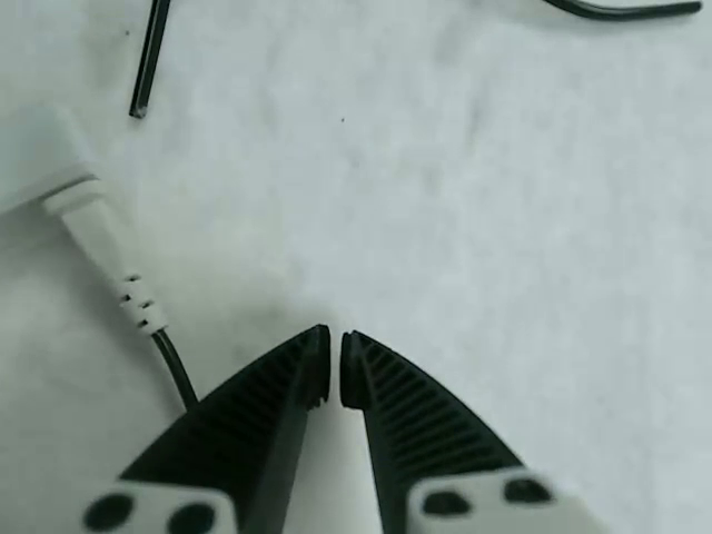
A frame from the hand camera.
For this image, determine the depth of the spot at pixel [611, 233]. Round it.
Roughly 14cm.
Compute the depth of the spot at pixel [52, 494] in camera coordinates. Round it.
Roughly 14cm.
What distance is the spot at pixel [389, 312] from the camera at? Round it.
Roughly 14cm.
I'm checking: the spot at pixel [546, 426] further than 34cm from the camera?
No.
